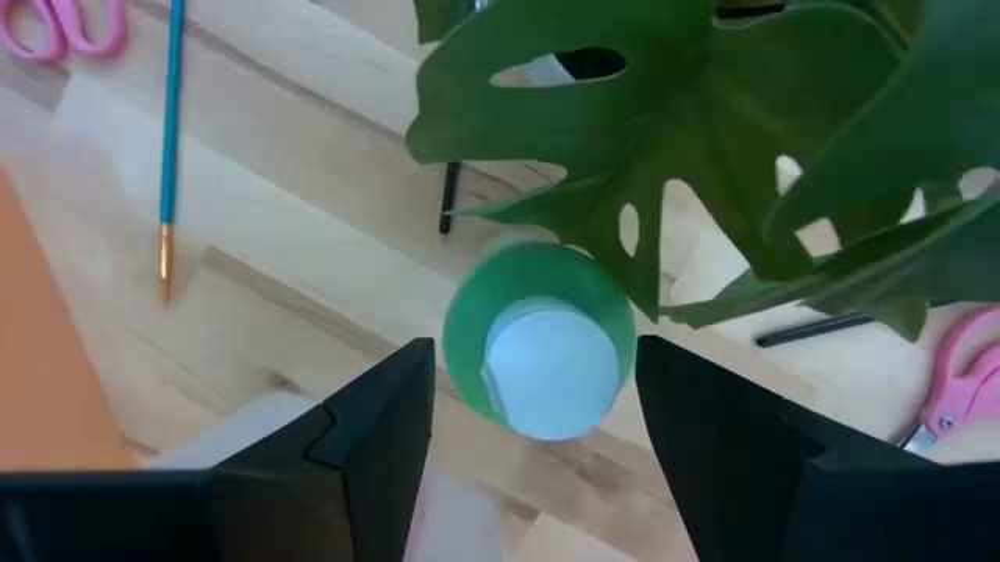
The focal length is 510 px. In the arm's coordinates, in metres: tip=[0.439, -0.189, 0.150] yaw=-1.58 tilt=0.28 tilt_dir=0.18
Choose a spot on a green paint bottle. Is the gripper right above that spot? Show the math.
Green paint bottle: at (539, 352)
Going straight down, the gripper lands at: (546, 363)
Error right in the picture ≈ -0.002 m
Error up in the picture ≈ 0.004 m
Picture right, in the arm's axes = (cos(yaw), sin(yaw)) = (cos(-1.58), sin(-1.58)) = (-0.009, -1.000)
Picture up, in the arm's axes = (-sin(yaw), cos(yaw)) = (1.000, -0.009)
Move = error right × picture right + error up × picture up = -0.002 × (-0.009, -1.000) + 0.004 × (1.000, -0.009) = (0.004, 0.002) m
New position = tip + move = (0.439, -0.189) + (0.004, 0.002) = (0.443, -0.187) m
Length of the move = √(0.004² + 0.002²) = 0.004 m
Lined up (within 0.02 m)? 0.004 < 0.02, so yes
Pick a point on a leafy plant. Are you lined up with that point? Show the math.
Leafy plant: at (750, 141)
Going straight down, the gripper lands at: (546, 363)
Error right in the picture ≈ 0.035 m
Error up in the picture ≈ 0.044 m
Picture right, in the arm's axes = (cos(yaw), sin(yaw)) = (cos(-1.58), sin(-1.58)) = (-0.009, -1.000)
Picture up, in the arm's axes = (-sin(yaw), cos(yaw)) = (1.000, -0.009)
Move = error right × picture right + error up × picture up = 0.035 × (-0.009, -1.000) + 0.044 × (1.000, -0.009) = (0.044, -0.035) m
New position = tip + move = (0.439, -0.189) + (0.044, -0.035) = (0.483, -0.224) m
Length of the move = √(0.044² + (-0.035)²) = 0.056 m
Lined up (within 0.02 m)? 0.056 ≥ 0.02, so no
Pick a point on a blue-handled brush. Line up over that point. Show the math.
Blue-handled brush: at (169, 141)
Going straight down, the gripper lands at: (546, 363)
Error right in the picture ≈ -0.186 m
Error up in the picture ≈ 0.074 m
Picture right, in the arm's axes = (cos(yaw), sin(yaw)) = (cos(-1.58), sin(-1.58)) = (-0.009, -1.000)
Picture up, in the arm's axes = (-sin(yaw), cos(yaw)) = (1.000, -0.009)
Move = error right × picture right + error up × picture up = -0.186 × (-0.009, -1.000) + 0.074 × (1.000, -0.009) = (0.076, 0.185) m
New position = tip + move = (0.439, -0.189) + (0.076, 0.185) = (0.515, -0.004) m
Length of the move = √(0.076² + 0.185²) = 0.200 m
Lined up before moving (within 0.02 m)? 0.200 ≥ 0.02, so no
